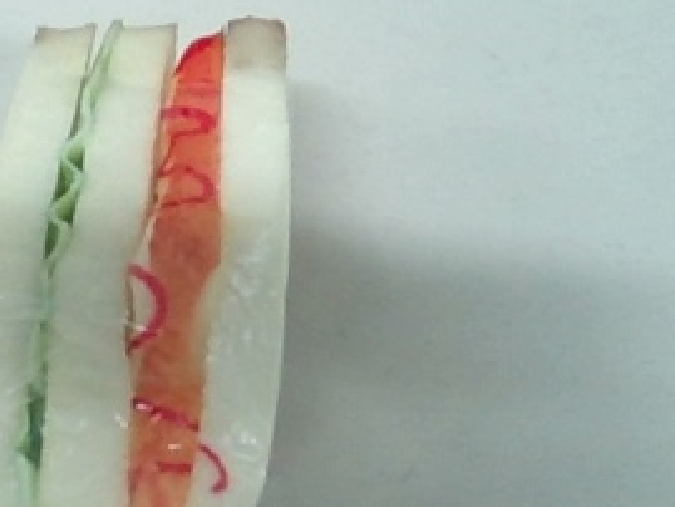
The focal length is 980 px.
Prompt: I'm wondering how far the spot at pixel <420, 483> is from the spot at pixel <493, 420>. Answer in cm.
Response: 2.5

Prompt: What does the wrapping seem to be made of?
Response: It seems to be made of clear plastic film.

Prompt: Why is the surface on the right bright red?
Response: It isn't red; it's pale grey.

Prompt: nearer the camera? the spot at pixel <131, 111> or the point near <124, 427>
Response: point near <124, 427>

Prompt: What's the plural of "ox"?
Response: Oxen.

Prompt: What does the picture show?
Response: A close-up of what looks like a wrapped white-bread sandwich with green and orange-red fillings, on a plain pale surface.

